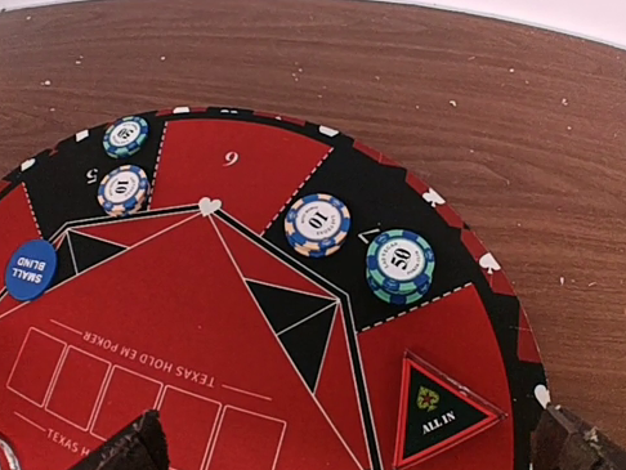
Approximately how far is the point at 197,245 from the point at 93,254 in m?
0.079

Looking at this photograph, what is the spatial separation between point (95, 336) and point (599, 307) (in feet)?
1.065

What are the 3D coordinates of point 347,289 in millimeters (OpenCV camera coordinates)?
(20, 32, 260)

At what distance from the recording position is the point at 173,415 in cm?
22.4

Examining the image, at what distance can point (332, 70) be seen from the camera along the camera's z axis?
368 millimetres

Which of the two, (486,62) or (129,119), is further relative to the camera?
(486,62)

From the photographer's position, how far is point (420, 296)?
252 mm

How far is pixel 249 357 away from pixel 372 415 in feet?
0.248

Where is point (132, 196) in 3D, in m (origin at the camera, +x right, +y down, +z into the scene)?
(-0.129, -0.026, 0.293)

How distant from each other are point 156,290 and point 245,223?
73 mm

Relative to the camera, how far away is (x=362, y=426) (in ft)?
0.714

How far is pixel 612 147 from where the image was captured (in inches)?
12.25

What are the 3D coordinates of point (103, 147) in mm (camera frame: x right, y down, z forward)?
(-175, -70, 331)

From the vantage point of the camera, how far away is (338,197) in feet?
0.962

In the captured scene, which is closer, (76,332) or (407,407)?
(407,407)

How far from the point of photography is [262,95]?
1.163ft

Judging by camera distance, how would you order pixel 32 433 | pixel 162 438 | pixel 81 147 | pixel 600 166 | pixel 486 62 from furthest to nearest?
pixel 486 62 → pixel 81 147 → pixel 600 166 → pixel 32 433 → pixel 162 438

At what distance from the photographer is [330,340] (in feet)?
0.799

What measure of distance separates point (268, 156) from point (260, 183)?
0.99 inches

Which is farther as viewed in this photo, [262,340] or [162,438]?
[262,340]

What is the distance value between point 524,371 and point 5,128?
493 mm

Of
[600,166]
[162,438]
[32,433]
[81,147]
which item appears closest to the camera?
[162,438]

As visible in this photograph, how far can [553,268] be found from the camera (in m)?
0.259
